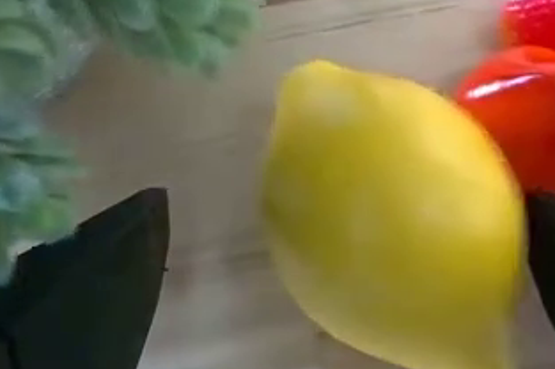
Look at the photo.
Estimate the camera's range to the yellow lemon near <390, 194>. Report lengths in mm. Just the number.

94

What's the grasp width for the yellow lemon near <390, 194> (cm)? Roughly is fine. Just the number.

5

